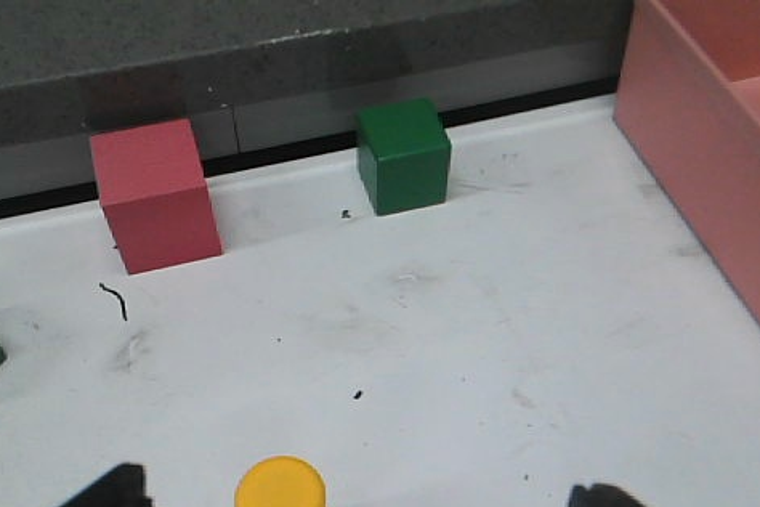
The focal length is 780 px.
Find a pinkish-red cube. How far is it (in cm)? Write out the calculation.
Pixel: (154, 193)
Edge pixels: (138, 128), (170, 266)
Apparent span = sqrt((170 - 138)^2 + (266 - 128)^2) = 142 px
Real span ≈ 8.2 cm
Distance from the camera = focal length * real span / apparent span = 780 * 8.2 / 142 = 45.0 cm
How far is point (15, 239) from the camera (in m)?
0.503
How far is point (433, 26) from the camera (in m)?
0.485
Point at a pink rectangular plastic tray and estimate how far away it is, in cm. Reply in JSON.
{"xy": [735, 161], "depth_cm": 44.2}
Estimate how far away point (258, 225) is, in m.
0.512
